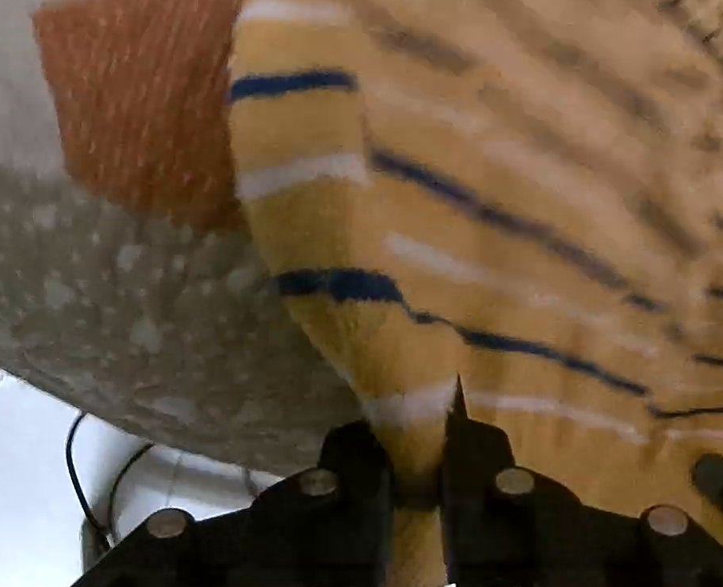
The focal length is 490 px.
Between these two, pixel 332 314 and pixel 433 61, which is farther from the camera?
pixel 433 61

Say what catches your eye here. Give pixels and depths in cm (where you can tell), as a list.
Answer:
- white floor (20, 439)
- yellow knit sweater (500, 167): 15.0 cm

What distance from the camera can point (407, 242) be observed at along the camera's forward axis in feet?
0.43

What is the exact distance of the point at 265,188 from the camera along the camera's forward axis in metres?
0.10

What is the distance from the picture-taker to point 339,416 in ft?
0.56

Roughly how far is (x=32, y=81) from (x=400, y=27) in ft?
0.38

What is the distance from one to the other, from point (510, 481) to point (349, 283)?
0.05 meters

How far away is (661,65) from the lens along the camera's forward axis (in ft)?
0.67

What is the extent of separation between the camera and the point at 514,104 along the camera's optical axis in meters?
0.15

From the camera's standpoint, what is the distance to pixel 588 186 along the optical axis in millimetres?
173

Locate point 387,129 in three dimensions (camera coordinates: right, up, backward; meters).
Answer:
(0.006, 0.044, -0.127)

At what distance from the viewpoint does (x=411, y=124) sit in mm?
132

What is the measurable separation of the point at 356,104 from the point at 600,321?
12.9cm

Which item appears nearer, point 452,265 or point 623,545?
point 623,545

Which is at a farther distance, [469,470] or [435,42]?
[435,42]

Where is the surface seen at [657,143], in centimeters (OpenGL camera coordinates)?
(14.4, 7.2, -20.1)

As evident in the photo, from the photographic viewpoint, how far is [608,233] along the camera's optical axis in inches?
7.12

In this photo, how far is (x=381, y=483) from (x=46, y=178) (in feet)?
0.42
